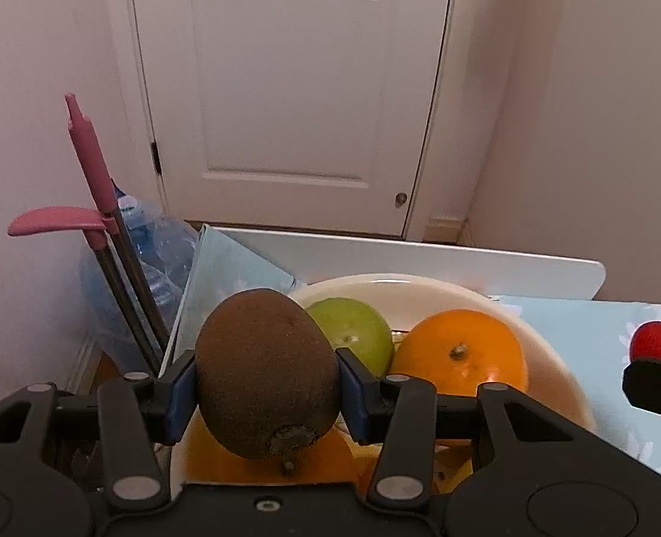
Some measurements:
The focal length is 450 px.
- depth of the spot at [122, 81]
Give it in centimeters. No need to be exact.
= 100
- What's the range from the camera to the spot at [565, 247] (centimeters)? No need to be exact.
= 78
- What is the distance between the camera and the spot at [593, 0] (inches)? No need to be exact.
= 23
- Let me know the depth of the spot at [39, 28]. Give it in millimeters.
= 610
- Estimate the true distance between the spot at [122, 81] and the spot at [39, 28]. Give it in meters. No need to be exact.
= 0.39
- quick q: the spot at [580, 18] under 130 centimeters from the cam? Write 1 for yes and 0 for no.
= 1
